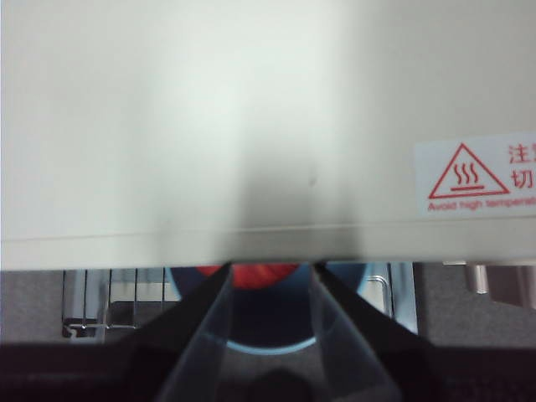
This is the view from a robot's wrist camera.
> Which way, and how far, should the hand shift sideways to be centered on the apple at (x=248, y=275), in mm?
Left by 15 mm.
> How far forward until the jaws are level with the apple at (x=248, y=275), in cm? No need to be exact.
~8 cm.
